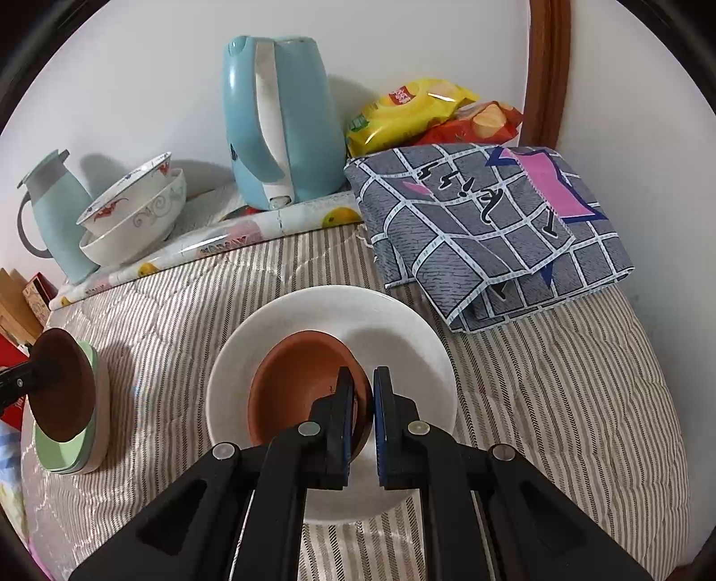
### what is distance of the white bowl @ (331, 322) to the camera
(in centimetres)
Its depth is about 16.0 cm.

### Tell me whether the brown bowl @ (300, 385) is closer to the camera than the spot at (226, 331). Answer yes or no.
Yes.

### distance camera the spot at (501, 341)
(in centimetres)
Estimated at 18.9 cm.

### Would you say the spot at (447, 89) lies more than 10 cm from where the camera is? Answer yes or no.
Yes.

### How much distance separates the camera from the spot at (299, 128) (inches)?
About 9.1 in from the camera.

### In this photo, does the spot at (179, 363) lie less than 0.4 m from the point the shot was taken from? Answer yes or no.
Yes.

